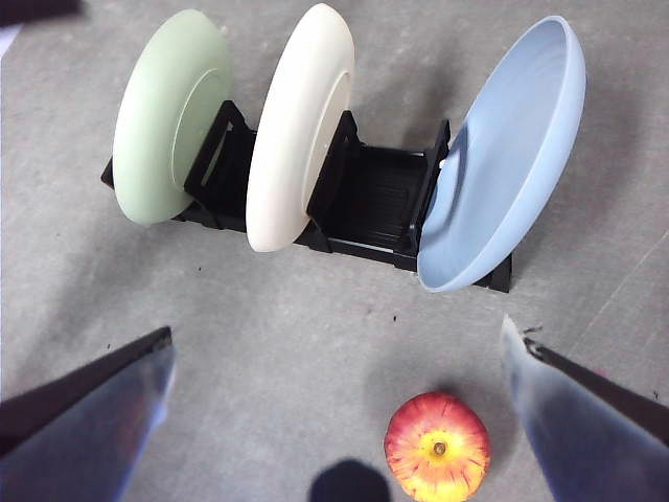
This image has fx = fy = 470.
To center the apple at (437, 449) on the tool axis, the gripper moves 6.1 centimetres to the right and 15.7 centimetres down.
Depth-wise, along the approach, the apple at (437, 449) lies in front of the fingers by 12.2 centimetres.
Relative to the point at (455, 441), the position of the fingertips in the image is higher.
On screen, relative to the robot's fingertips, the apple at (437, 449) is lower.
